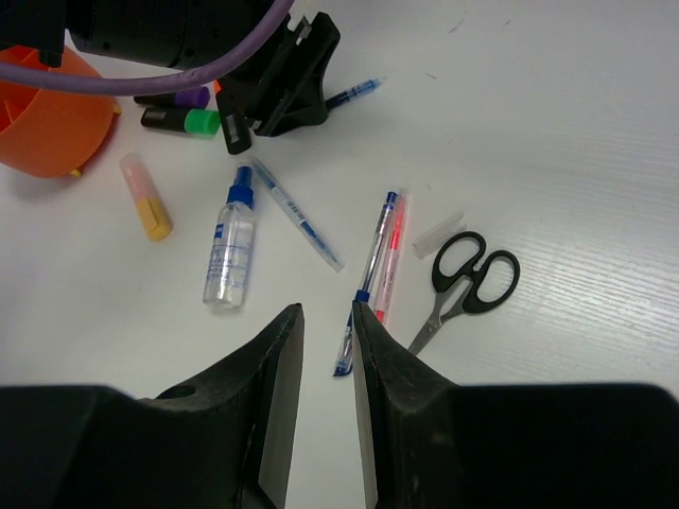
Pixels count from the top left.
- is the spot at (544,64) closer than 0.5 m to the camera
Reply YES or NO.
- YES
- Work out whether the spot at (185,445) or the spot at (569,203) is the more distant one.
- the spot at (569,203)
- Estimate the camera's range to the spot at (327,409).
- ~0.306 m
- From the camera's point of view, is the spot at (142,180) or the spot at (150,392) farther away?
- the spot at (142,180)
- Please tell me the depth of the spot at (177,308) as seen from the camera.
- ~0.378 m
